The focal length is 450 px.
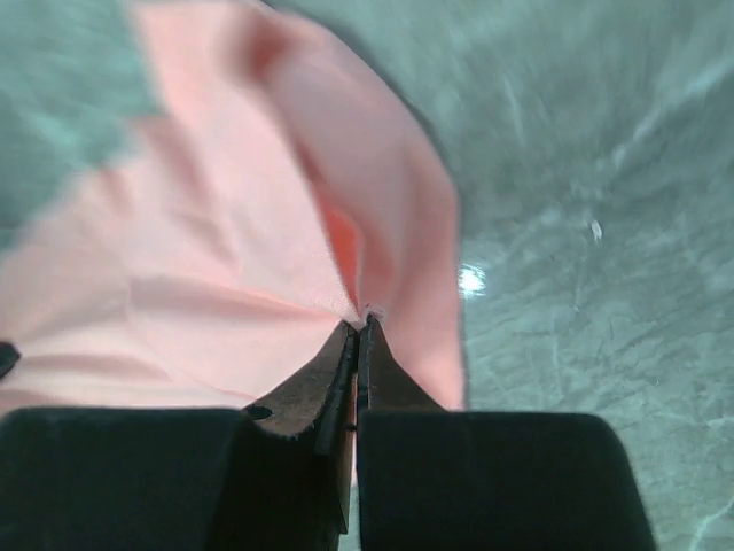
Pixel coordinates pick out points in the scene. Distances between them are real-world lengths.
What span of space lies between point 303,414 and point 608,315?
174 millimetres

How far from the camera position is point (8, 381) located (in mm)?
291

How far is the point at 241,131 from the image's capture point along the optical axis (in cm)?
22.0

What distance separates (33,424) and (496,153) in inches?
7.37

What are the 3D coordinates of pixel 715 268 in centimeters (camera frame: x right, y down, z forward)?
(13.8, -0.2, 18.2)

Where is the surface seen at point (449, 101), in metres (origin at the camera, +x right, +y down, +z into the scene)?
(0.031, -0.073, 0.191)

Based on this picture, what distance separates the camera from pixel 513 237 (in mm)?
203

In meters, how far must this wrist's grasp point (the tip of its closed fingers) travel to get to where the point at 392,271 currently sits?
0.072

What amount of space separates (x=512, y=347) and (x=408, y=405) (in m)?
0.157

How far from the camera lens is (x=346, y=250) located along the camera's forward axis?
0.218 m

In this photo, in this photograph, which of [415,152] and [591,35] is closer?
[591,35]

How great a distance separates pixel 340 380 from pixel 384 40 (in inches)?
6.08

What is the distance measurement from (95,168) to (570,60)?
259 millimetres

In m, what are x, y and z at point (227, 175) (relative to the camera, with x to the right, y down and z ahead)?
(-0.076, -0.050, 0.229)

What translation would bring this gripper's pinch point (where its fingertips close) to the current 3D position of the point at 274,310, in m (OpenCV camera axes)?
(-0.050, 0.002, 0.095)

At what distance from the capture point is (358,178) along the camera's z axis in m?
0.211

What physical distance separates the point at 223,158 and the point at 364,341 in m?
0.152

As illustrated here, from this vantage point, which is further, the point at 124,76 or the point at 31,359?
the point at 31,359

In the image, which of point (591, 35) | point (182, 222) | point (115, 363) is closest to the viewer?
point (591, 35)

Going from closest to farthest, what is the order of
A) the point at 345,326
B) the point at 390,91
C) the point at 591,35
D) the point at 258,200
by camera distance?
the point at 345,326
the point at 591,35
the point at 390,91
the point at 258,200

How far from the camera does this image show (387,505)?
29 mm

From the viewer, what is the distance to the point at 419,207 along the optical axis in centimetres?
20.9

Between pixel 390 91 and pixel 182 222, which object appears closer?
pixel 390 91

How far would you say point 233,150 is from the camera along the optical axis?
0.737 feet

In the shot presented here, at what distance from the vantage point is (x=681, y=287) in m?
0.188

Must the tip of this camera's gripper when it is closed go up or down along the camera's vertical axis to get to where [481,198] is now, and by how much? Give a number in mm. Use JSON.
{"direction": "up", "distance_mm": 52}

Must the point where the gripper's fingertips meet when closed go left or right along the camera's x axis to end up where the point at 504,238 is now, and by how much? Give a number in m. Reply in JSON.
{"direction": "right", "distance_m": 0.063}
